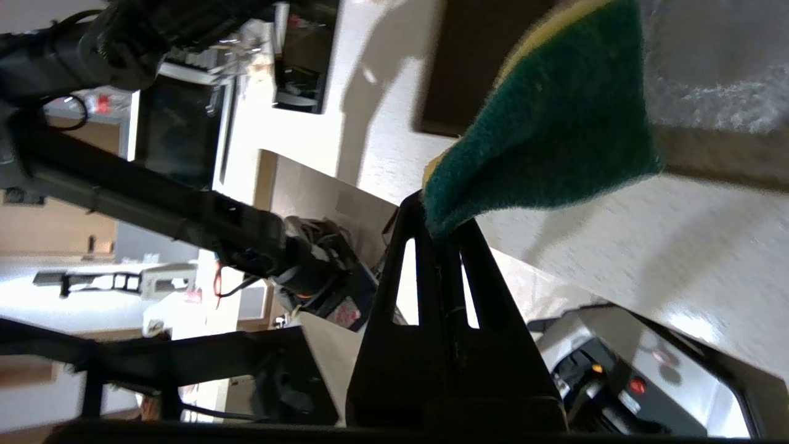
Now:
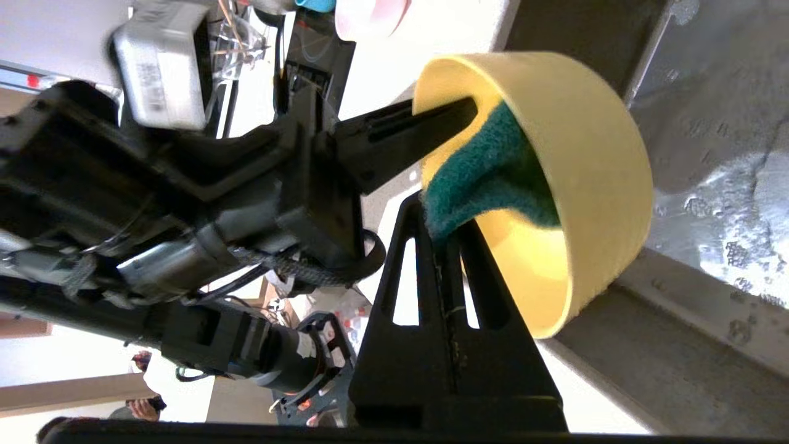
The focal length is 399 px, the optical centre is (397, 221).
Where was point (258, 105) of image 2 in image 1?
[259, 96]
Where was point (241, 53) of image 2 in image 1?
[239, 53]
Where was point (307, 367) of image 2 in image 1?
[321, 269]
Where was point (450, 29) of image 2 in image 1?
out of view
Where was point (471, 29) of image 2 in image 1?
out of view
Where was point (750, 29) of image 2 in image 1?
out of view
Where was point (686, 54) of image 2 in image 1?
out of view
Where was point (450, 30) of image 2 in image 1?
out of view
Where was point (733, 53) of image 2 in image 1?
out of view
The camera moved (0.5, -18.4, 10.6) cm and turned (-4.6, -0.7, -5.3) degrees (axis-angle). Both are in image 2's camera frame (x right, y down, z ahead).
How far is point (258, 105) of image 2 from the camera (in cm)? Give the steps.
Same point in image 1: (259, 96)
Lens distortion: small
Without the rotation = (259, 96) rotated by (4.6, 0.7, 5.3) degrees = (274, 48)
Shift in y = 48 − 105 = -57 px
Pixels from centre = 48 − 221 = -173 px
Depth = (focal length × move down − pixels from centre × move ahead) ÷ shift = (399 × (-18.4) − (-173) × 10.6) ÷ (-57) = (-7341.6 − (-1833.8)) ÷ (-57) = -5507.8 ÷ (-57) = 96.6 cm
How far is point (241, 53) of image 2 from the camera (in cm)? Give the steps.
Same point in image 1: (239, 53)
Lens distortion: small
Without the rotation = (239, 53) rotated by (4.6, 0.7, 5.3) degrees = (257, 0)
Shift in y = 0 − 53 = -53 px
Pixels from centre = 0 − 221 = -221 px
Depth = (focal length × move down − pixels from centre × move ahead) ÷ shift = (399 × (-18.4) − (-221) × 10.6) ÷ (-53) = (-7341.6 − (-2342.6)) ÷ (-53) = -4999 ÷ (-53) = 94.3 cm
